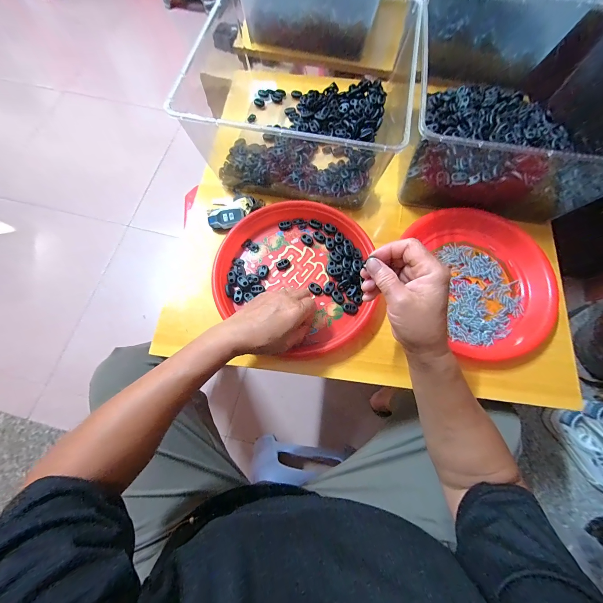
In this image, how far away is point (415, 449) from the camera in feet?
1.271

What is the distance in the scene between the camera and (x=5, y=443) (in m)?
0.799

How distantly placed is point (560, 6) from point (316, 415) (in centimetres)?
94.8

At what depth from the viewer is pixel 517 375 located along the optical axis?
36.4 centimetres

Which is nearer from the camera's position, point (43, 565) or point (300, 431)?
point (43, 565)

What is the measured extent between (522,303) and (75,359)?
1192 millimetres

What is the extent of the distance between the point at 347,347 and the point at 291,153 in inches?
13.64

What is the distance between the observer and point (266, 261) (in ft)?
1.356

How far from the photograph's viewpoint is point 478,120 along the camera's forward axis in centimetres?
39.5

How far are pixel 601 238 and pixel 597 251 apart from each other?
0.046m

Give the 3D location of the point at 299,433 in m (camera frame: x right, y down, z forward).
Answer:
(-0.007, 0.385, 0.776)

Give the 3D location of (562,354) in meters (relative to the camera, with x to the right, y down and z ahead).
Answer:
(0.368, 0.075, 0.374)

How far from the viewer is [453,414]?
28.6cm

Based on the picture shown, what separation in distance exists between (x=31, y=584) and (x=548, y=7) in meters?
0.864

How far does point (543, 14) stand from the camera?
0.417m

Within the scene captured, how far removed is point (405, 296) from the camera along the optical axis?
0.250m

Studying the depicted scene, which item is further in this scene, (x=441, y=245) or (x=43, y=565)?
(x=441, y=245)

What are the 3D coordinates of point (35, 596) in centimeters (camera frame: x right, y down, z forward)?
(-15.6, 17.3, 15.6)

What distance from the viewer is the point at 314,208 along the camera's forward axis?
1.403 ft

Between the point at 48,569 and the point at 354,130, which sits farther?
the point at 354,130

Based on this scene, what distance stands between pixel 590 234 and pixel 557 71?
0.627 metres

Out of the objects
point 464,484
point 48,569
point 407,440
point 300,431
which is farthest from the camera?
point 300,431

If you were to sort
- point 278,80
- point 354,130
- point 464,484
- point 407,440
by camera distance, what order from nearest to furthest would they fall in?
point 464,484
point 407,440
point 354,130
point 278,80
